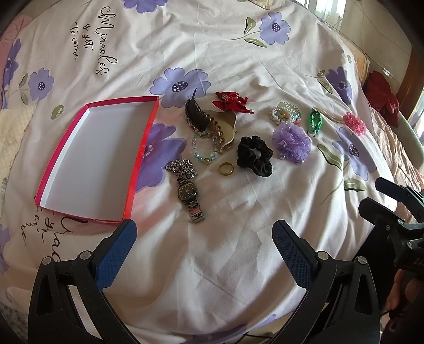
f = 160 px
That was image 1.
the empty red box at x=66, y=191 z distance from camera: 22.0cm
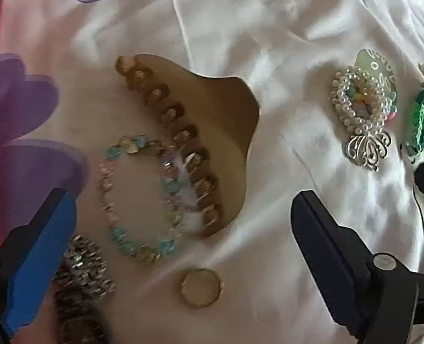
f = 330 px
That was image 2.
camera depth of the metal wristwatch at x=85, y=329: 15.9cm
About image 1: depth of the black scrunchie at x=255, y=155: 24.4cm
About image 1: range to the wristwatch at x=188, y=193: 24.5cm
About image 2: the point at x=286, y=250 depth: 20.6cm
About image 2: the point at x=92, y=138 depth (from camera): 18.5cm
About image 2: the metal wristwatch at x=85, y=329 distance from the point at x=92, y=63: 16.3cm
